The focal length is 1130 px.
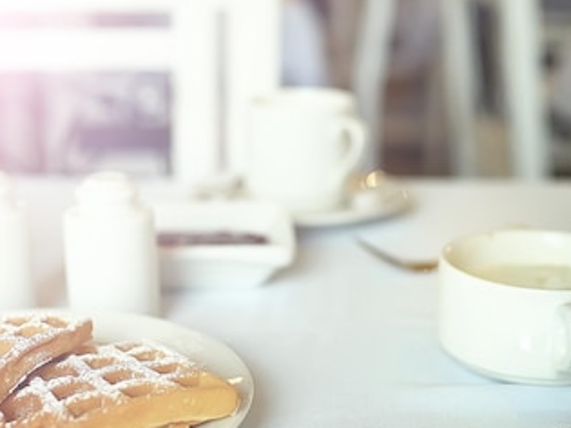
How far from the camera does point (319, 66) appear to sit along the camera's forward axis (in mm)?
2504

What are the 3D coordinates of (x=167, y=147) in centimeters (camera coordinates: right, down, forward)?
(-17, -10, 167)

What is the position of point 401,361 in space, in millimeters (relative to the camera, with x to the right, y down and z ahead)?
(53, 68, 522)

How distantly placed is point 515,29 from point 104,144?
2.03 feet

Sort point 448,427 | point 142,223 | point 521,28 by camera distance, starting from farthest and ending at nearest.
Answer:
point 521,28
point 142,223
point 448,427

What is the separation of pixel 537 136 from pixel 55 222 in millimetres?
988

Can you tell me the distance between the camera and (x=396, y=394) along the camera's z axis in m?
0.48

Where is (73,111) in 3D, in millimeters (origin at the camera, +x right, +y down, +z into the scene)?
(-334, -161, 1775)

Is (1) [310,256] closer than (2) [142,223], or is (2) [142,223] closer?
(2) [142,223]

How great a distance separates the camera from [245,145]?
77cm

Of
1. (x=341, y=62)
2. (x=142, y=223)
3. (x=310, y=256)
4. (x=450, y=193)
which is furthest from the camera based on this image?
(x=341, y=62)

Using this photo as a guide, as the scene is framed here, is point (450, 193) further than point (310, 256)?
Yes

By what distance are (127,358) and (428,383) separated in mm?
134

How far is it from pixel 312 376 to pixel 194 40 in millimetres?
558

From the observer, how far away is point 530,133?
1575mm

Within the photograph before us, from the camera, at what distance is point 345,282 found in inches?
25.2

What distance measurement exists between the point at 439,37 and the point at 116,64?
2202mm

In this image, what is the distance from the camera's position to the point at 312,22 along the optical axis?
2520 mm

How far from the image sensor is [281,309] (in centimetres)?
59

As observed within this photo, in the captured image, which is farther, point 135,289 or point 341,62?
point 341,62

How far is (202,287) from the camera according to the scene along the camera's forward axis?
620 mm

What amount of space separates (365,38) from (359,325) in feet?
6.26

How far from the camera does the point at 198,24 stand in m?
1.00
